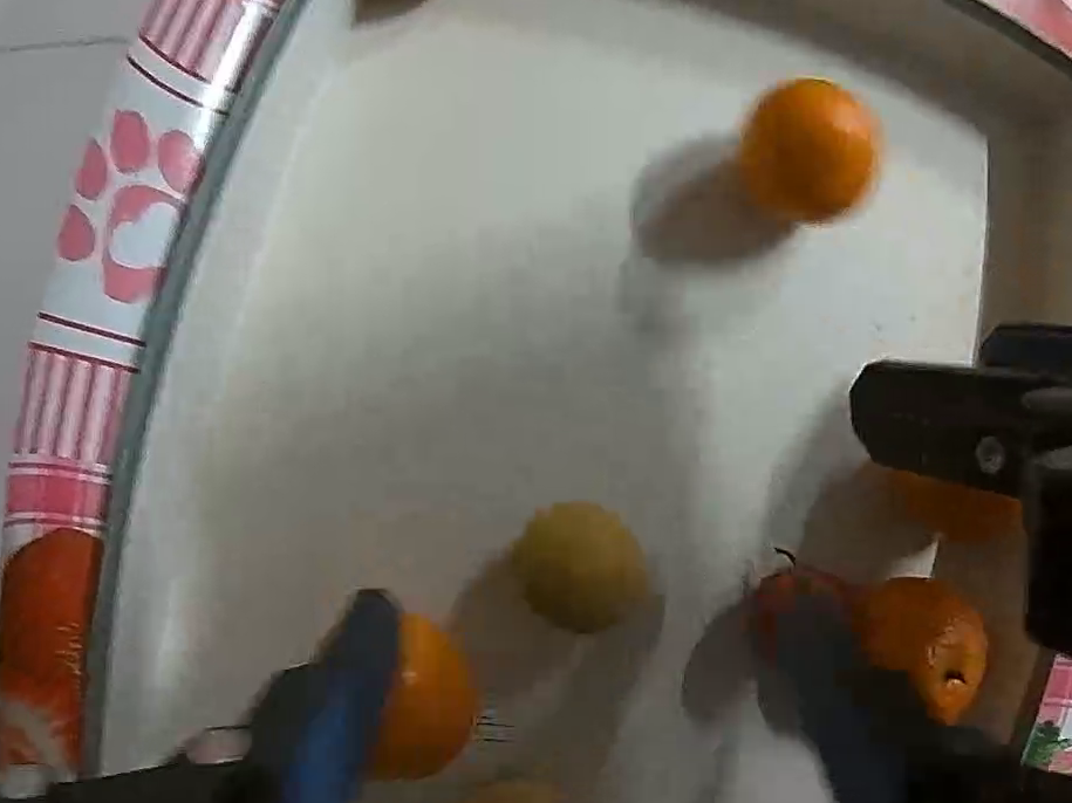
Question: From the camera's view, to catch the yellow fruit @ x=584, y=565 before it topples sideways into the blurred orange @ x=807, y=148, put the support on its left or right side?
A. left
B. right
Answer: B. right

Question: Which side of the yellow fruit @ x=584, y=565, right or left from the camera's view, is farther from the blurred orange @ x=807, y=148 for a hand to reach in?
A. right
B. left
Answer: B. left

Question: Were the shallow white tray @ x=1053, y=184 exchanged with an item placed at the very middle of the picture, in which direction, left or right, would the shallow white tray @ x=1053, y=184 be carried?
A. right
B. left
Answer: B. left

